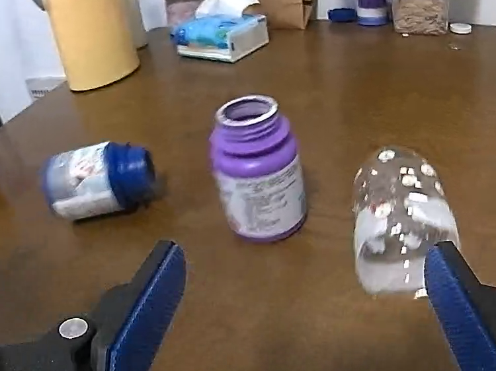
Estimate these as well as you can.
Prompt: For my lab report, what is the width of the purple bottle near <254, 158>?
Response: roughly 2.4 inches

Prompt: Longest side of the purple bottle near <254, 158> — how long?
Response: Maybe 4.2 inches.

